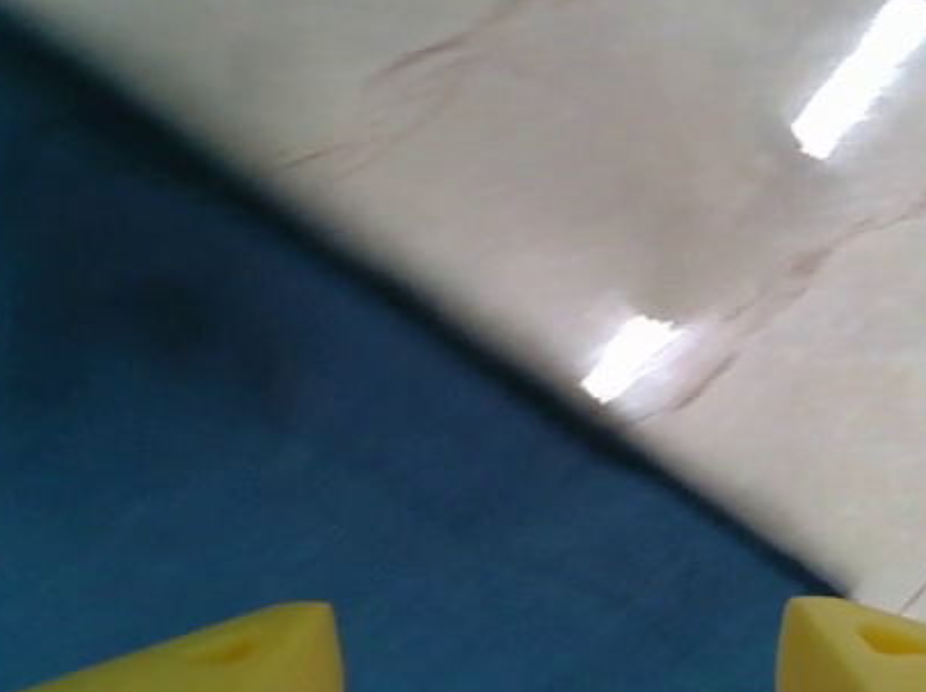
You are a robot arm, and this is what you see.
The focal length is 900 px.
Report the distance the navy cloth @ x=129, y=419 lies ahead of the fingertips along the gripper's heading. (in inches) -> roughly 1.1 inches
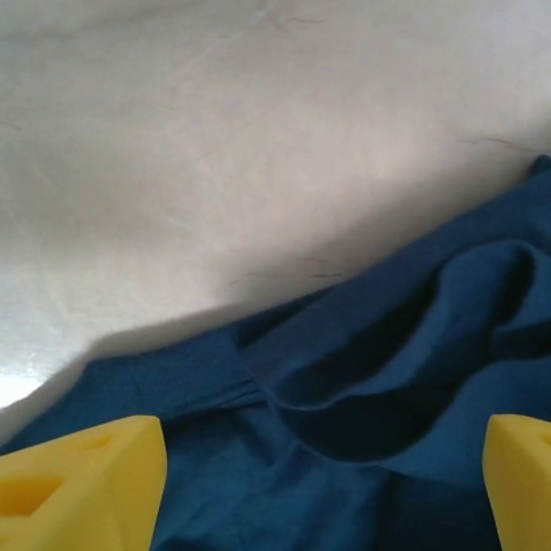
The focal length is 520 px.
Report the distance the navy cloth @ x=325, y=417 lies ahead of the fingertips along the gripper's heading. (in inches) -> roughly 1.6 inches
